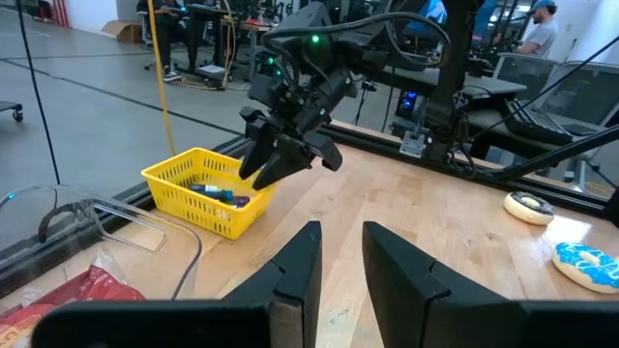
larger camera distance the yellow basket or the dark sprinkled donut:
the dark sprinkled donut
the yellow basket real width:
15.8 centimeters
